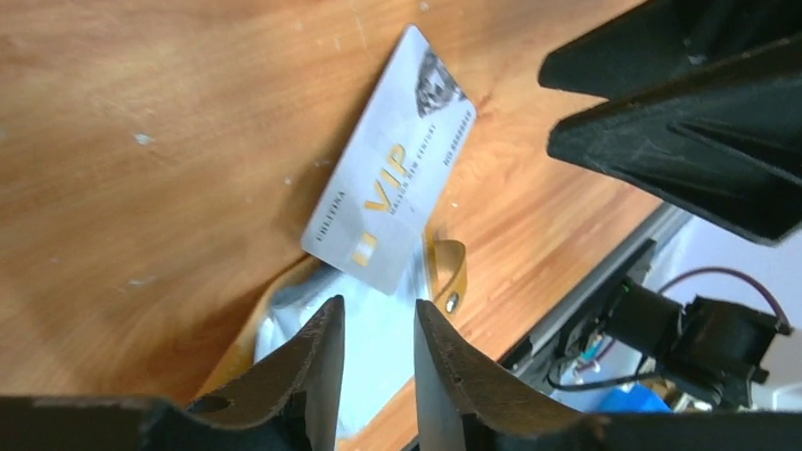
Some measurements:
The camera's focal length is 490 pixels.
How much does the wrist need to advance for the fingertips to be even with the silver-white credit card near (373,212)?
about 4.1 centimeters

